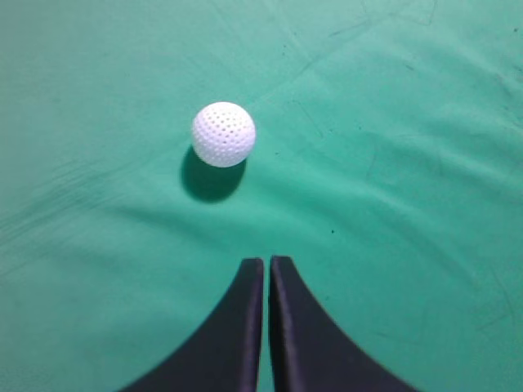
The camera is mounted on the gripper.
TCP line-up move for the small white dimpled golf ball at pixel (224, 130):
2.5 centimetres to the left / 1.7 centimetres up
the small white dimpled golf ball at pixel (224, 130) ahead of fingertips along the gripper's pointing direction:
12.8 centimetres
